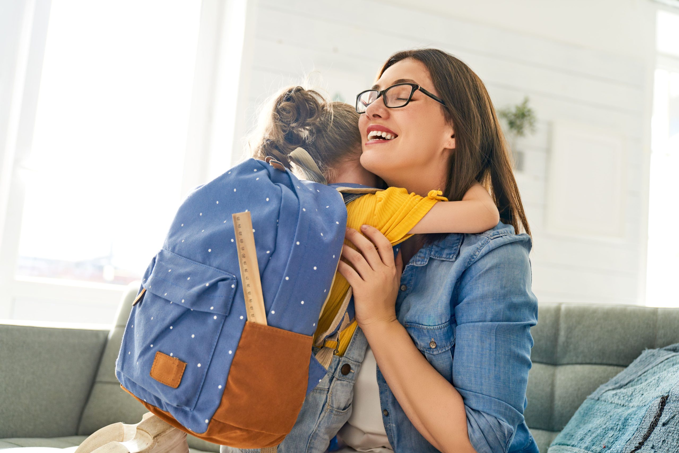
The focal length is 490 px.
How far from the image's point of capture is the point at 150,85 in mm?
2792

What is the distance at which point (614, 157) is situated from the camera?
329cm

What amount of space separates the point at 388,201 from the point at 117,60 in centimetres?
237

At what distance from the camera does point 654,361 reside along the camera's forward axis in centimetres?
138

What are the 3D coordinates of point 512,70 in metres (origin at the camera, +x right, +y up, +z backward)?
(1.10, 0.99, -3.14)

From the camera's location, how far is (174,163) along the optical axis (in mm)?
2815

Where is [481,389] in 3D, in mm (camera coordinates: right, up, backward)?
(248, -284, -862)

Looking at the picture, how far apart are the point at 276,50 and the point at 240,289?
7.10ft

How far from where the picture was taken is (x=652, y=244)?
3.61 m

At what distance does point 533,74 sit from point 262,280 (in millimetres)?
2961

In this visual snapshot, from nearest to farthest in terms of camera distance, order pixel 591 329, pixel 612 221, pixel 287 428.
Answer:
pixel 287 428, pixel 591 329, pixel 612 221

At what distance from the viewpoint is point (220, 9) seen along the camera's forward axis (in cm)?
285

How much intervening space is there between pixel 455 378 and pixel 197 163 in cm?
222

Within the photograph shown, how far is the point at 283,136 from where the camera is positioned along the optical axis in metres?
1.15

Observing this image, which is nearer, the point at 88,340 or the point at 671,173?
the point at 88,340

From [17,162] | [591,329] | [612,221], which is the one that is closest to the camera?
[591,329]

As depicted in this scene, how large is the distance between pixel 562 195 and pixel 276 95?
2.55 metres

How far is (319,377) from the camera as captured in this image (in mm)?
827

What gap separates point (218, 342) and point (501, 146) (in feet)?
2.55

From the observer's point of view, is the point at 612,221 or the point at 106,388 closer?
the point at 106,388

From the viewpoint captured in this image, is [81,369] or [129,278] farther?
[129,278]

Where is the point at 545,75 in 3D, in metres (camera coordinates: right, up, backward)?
(1.34, 0.98, -3.21)

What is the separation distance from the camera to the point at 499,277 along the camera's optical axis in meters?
0.92
